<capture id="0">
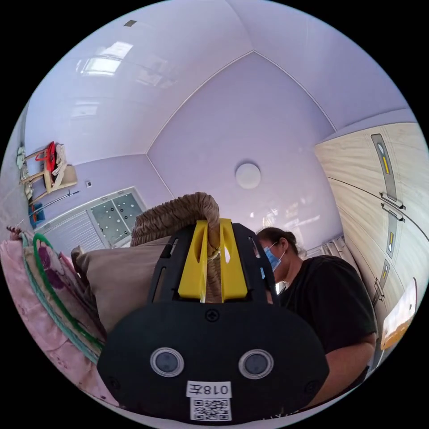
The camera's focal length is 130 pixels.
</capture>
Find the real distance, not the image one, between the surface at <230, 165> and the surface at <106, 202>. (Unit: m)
~2.14 metres

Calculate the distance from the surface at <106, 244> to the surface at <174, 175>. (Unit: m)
Around 1.61 metres.

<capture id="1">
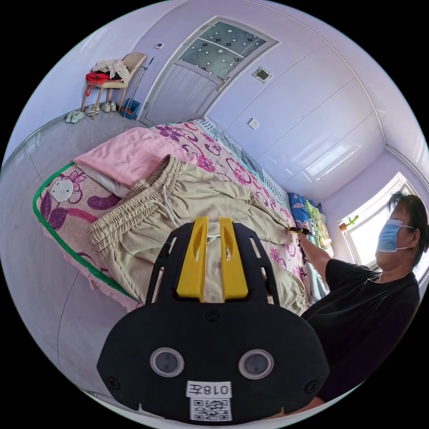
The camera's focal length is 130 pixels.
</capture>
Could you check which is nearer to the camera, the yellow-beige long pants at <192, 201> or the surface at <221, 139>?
The yellow-beige long pants at <192, 201> are the nearer one.

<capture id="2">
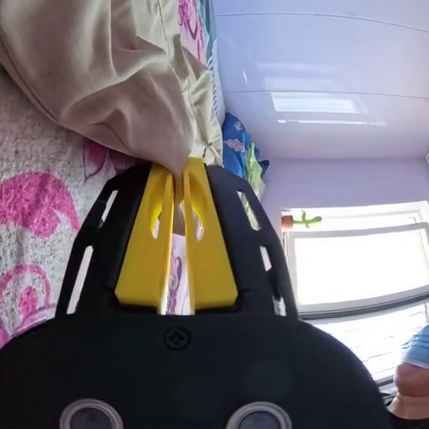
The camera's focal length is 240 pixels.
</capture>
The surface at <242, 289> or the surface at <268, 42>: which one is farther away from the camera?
The surface at <268, 42>, I'd say.

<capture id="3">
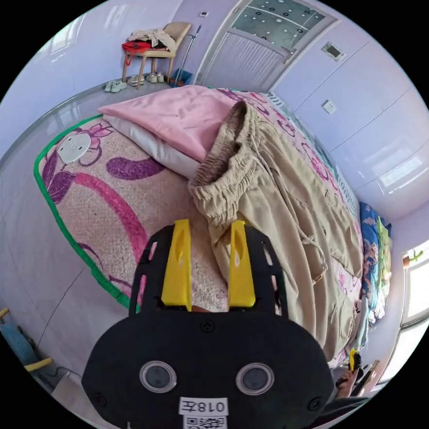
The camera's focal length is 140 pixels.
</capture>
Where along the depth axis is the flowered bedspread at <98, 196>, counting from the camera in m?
I'd estimate 0.13 metres.

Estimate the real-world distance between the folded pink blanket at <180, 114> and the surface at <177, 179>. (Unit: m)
Roughly 0.14 metres in a straight line.

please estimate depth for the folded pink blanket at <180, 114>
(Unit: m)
0.21 metres.

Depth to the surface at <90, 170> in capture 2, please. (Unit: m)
About 0.16 metres.

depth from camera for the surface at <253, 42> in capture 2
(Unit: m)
Its depth is about 1.14 metres.

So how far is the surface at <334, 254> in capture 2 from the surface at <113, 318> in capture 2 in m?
Close to 1.93 metres.

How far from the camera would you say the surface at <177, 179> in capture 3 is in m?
Its depth is about 0.19 metres.

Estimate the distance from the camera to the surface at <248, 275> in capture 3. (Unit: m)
The camera is 0.07 metres from the surface at <248, 275> in capture 3.

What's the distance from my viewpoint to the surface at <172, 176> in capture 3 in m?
Depth: 0.19 metres.

